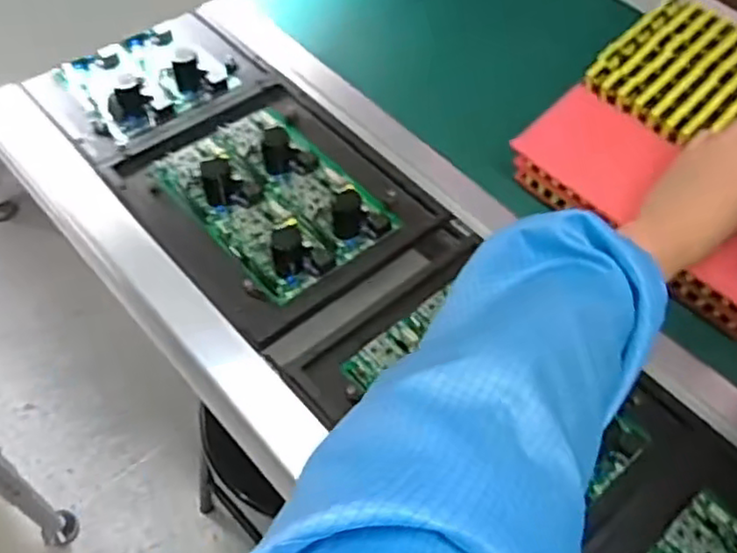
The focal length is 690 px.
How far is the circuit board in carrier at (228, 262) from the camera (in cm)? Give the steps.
Edges: (196, 109), (353, 288)
Actual span ≈ 23.6 cm
Apparent span = √((353 − 196)² + (288 − 109)²) = 238 px
Distance from the camera = focal length × actual span ÷ apparent span = 690 × 23.6 ÷ 238 = 68.4 cm
